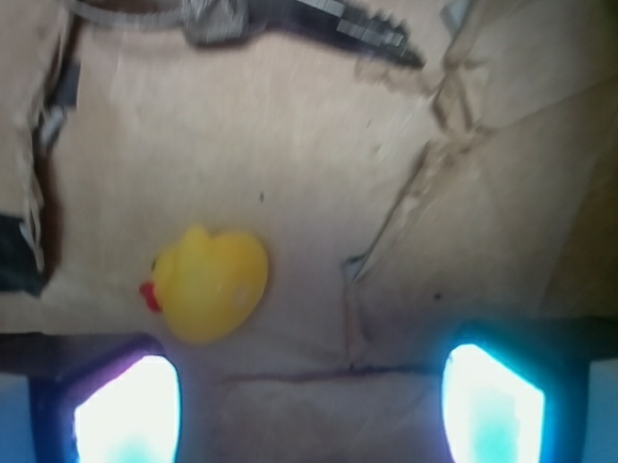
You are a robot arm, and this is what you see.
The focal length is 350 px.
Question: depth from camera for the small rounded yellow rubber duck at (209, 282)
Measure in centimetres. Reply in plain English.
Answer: The camera is separated from the small rounded yellow rubber duck at (209, 282) by 8.8 cm.

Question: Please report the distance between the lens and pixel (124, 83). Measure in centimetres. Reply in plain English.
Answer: The camera sees pixel (124, 83) at a depth of 9.5 cm.

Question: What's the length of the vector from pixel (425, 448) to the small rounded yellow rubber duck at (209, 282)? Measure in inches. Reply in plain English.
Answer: Pixel (425, 448) and the small rounded yellow rubber duck at (209, 282) are 3.4 in apart.

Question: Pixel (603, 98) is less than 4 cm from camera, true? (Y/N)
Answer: N

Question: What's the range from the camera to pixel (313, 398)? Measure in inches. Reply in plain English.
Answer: The camera sees pixel (313, 398) at a depth of 4.3 in.

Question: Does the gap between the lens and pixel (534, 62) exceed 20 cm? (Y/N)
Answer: N

